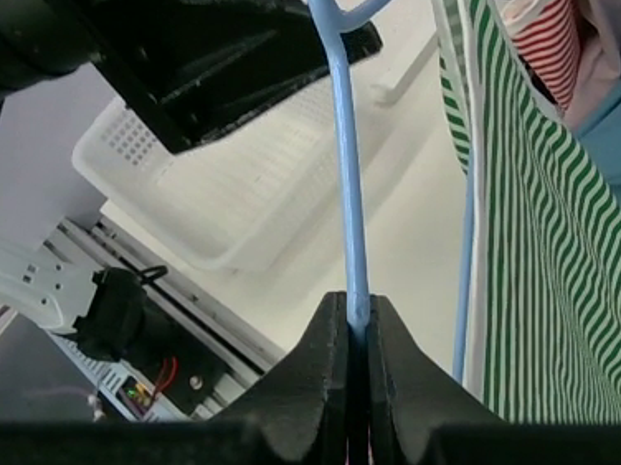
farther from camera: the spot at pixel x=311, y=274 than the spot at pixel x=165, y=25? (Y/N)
Y

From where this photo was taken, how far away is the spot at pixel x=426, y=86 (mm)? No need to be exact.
793

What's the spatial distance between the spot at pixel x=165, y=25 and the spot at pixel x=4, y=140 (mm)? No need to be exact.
754

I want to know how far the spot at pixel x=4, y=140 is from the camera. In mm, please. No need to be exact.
878

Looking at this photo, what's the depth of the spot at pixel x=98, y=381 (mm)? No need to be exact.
804

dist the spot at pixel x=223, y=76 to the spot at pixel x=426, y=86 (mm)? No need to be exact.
602

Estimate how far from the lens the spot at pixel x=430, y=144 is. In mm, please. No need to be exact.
750

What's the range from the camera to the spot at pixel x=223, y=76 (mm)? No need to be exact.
231

